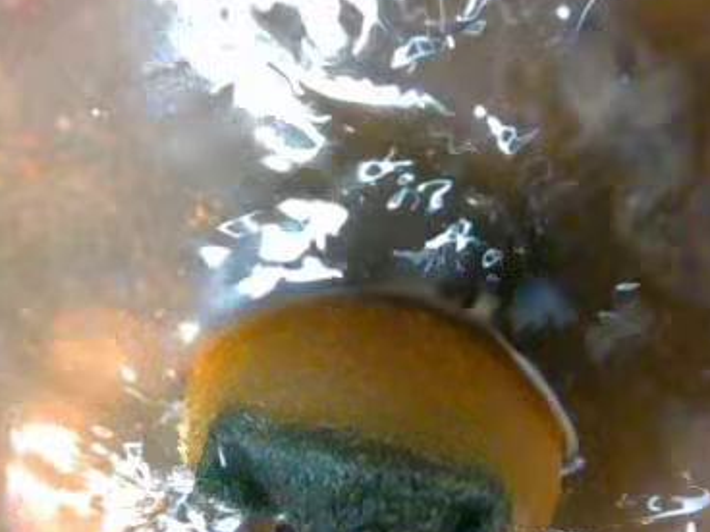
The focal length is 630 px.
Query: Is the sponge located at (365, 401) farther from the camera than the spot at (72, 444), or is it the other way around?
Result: the spot at (72, 444)
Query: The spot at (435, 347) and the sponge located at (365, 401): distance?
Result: 1.2 cm
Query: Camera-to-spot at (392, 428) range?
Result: 7.3 cm
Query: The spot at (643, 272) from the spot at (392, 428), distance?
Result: 3.7 cm
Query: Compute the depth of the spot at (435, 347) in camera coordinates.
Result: 8.0 cm
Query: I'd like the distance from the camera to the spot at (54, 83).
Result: 8.4 cm
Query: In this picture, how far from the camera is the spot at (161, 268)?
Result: 9.0 cm
